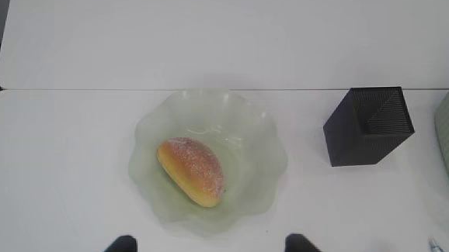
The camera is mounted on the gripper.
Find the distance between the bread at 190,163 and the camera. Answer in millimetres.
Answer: 510 millimetres
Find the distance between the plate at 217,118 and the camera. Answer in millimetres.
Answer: 589 millimetres
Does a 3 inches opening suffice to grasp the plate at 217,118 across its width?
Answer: No
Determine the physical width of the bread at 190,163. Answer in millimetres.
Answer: 65 millimetres
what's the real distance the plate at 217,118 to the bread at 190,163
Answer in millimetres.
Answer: 112 millimetres
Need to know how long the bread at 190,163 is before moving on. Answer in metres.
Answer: 0.108 metres
